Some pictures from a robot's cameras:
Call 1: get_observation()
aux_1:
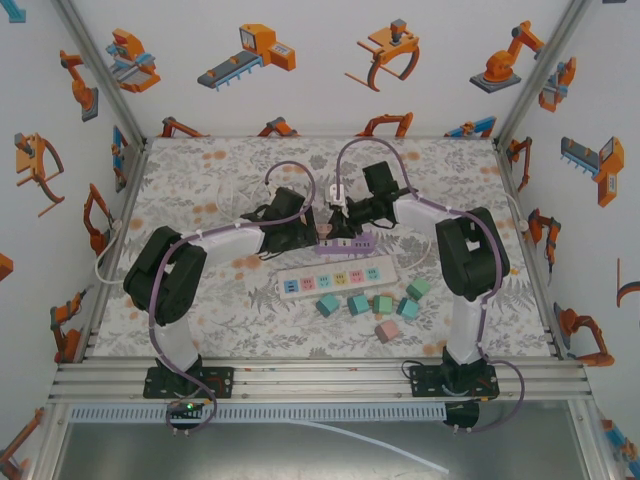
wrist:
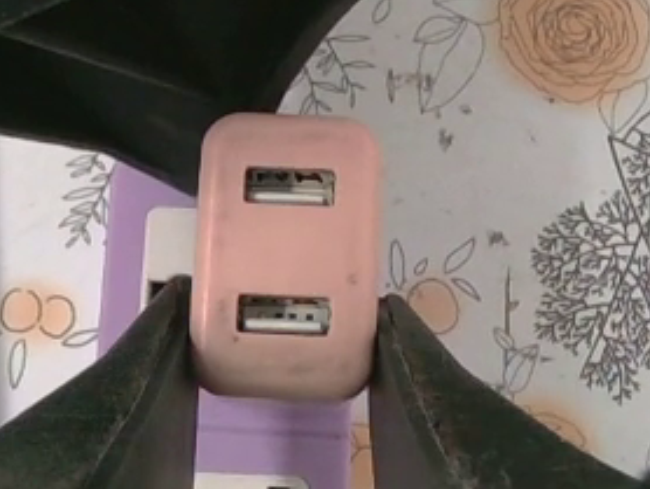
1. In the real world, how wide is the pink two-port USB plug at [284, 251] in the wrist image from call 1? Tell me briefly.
Probably around 2.5 centimetres.
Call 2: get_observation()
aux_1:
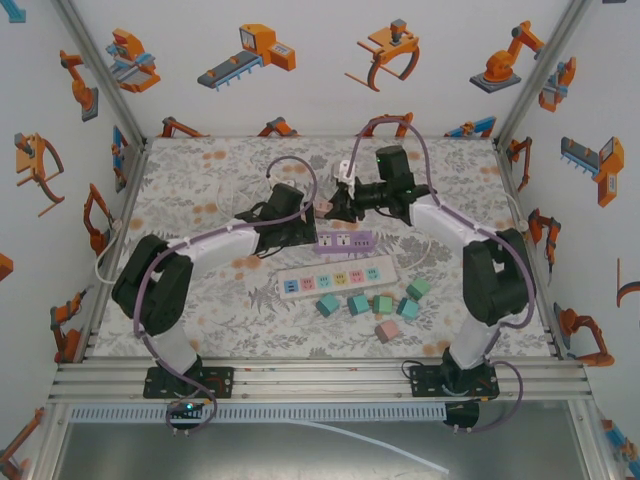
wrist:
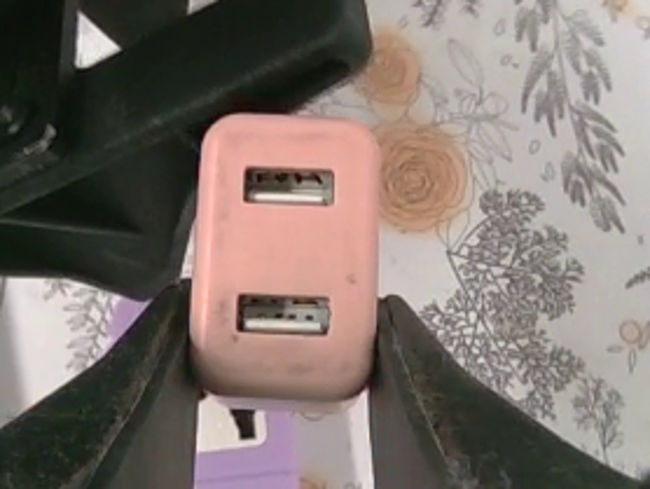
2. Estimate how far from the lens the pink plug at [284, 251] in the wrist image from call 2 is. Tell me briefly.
12.6 centimetres or so.
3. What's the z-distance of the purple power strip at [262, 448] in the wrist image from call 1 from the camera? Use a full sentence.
The camera is 17.0 centimetres from the purple power strip at [262, 448] in the wrist image from call 1.
